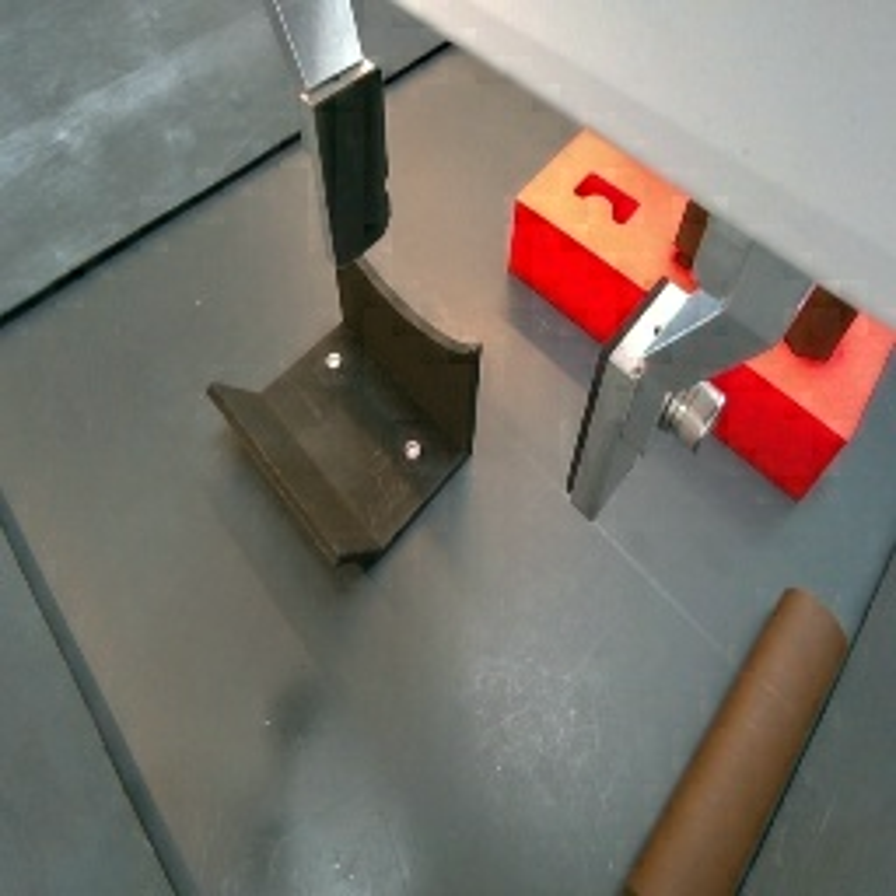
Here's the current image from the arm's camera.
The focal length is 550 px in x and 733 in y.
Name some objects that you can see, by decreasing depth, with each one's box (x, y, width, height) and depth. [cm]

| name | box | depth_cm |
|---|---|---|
| red block | [511, 133, 182, 210] | 36.7 |
| black plastic bracket | [210, 262, 270, 302] | 35.1 |
| red block | [714, 315, 178, 182] | 31.3 |
| brown cylinder | [784, 287, 74, 73] | 30.4 |
| brown cylinder | [626, 588, 221, 308] | 23.8 |

